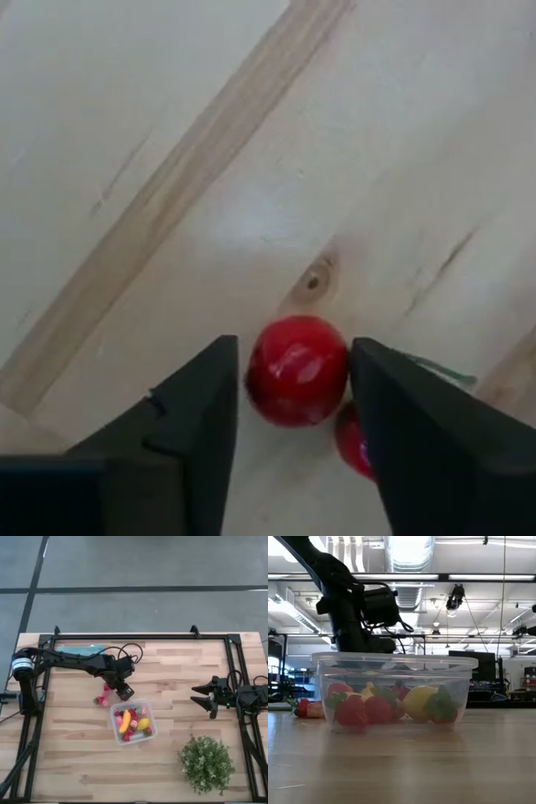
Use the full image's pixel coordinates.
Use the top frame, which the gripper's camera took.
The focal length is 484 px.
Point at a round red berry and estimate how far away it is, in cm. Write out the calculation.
Position in the image: (297, 369)
Edges: (296, 314), (296, 426)
Span in pixels = 426 - 314 = 112 px
Physical span ≈ 2.6 cm
Distance from the camera = focal length * physical span / span in pixels = 484 * 2.6 / 112 = 11.2 cm
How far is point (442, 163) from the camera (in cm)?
13.4
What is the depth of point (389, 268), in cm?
13.4
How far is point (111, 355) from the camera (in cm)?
11.8
